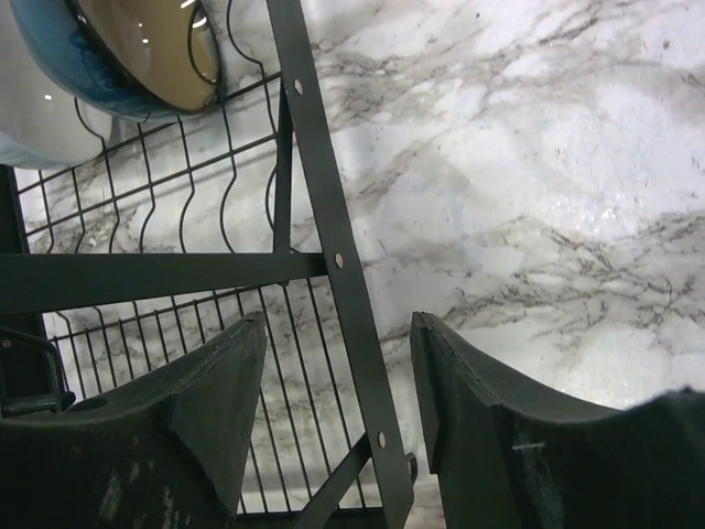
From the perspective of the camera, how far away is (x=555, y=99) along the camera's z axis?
242 mm

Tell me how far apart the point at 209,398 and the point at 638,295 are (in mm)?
231

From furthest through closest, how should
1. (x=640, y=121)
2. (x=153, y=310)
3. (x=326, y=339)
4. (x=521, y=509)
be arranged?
(x=153, y=310) > (x=326, y=339) > (x=640, y=121) > (x=521, y=509)

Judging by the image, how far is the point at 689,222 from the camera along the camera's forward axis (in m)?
0.223

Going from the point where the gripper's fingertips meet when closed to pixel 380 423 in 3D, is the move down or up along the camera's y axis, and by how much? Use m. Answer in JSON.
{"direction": "down", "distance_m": 0.066}

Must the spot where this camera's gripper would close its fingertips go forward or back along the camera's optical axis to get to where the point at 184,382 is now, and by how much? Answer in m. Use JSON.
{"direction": "back", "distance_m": 0.062}

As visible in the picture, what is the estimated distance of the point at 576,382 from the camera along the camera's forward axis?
0.799ft

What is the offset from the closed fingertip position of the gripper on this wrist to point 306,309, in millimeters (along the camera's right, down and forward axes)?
(-28, 9, 148)

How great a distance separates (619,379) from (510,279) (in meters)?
0.080

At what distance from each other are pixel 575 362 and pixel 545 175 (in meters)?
0.107

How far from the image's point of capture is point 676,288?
0.741ft

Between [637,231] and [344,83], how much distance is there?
0.645 ft

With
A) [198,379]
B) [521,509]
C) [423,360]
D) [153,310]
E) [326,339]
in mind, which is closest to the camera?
[521,509]

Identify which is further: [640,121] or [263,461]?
[263,461]

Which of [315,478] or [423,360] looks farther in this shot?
[315,478]

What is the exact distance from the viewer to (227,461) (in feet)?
0.353

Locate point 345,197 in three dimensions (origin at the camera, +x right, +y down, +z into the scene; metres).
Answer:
(-0.007, -0.046, 0.284)

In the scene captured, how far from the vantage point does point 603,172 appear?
23.5cm

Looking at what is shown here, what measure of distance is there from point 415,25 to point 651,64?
0.133 m

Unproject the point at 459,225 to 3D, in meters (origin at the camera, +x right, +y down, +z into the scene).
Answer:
(0.063, -0.026, 0.262)

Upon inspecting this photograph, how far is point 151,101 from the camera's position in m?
0.257

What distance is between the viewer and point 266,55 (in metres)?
0.301

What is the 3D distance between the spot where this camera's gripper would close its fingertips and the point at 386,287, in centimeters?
13.2

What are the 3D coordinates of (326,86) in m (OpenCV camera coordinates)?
(-0.020, -0.121, 0.287)

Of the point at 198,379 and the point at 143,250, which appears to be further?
the point at 143,250

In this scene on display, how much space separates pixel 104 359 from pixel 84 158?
165 mm

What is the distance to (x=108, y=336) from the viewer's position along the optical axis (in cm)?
35.7
